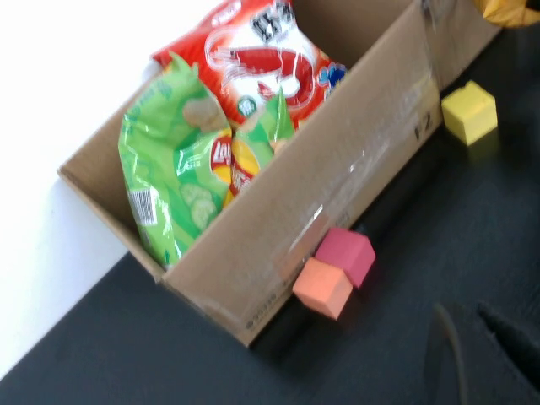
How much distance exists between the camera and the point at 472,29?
1.759 feet

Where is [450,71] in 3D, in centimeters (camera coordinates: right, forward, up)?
(19.7, 55.1, 14.9)

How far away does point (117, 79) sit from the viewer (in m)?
0.51

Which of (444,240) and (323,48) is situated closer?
(444,240)

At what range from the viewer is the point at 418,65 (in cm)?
46.3

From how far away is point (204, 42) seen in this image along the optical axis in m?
0.50

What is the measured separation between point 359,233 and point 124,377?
277mm

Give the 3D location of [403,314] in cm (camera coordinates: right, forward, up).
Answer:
(11.7, 43.8, -9.0)

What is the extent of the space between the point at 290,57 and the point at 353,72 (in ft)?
0.36

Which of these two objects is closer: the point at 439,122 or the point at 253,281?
the point at 253,281

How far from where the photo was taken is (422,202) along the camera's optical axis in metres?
0.50

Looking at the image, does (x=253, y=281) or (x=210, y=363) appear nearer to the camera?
(x=253, y=281)

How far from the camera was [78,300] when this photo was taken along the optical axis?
60.6 centimetres

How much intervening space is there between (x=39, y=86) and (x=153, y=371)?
0.956 feet

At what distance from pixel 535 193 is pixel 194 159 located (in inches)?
12.01

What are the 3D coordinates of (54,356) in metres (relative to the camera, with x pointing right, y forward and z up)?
(-0.236, 0.572, -0.164)

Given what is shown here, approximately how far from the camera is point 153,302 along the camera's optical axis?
21.94 inches

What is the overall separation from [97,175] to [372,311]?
0.30 metres

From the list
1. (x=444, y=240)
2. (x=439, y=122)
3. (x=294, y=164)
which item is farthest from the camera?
(x=439, y=122)

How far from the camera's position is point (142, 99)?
0.40 m

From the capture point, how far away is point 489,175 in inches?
19.26

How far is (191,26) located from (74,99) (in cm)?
14.4

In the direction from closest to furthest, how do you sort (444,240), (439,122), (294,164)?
1. (294,164)
2. (444,240)
3. (439,122)
